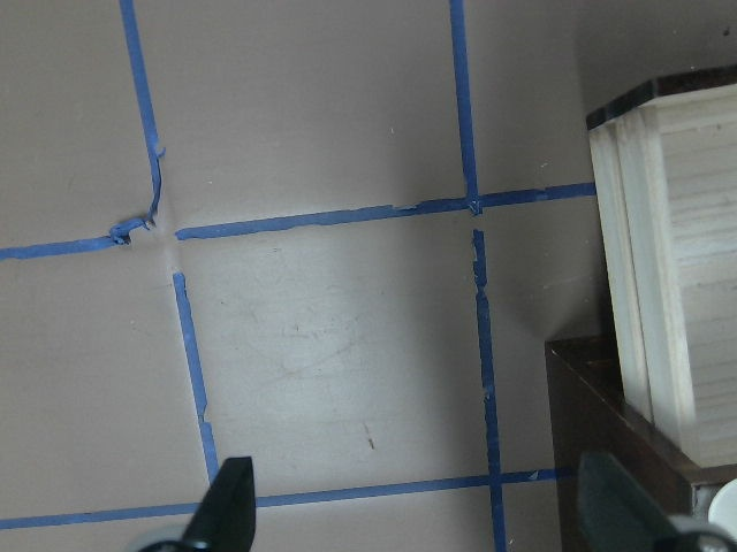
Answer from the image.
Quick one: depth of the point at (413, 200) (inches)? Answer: It's about 16.4 in away.
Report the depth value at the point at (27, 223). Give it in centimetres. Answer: It's roughly 42.3 cm from the lens.
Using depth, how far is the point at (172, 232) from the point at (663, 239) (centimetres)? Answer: Close to 34.3 cm.
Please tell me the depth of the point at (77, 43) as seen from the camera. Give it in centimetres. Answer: 39.6 cm, roughly.
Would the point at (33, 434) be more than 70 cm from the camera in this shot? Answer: No.
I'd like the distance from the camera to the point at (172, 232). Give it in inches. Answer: Approximately 16.6 in.
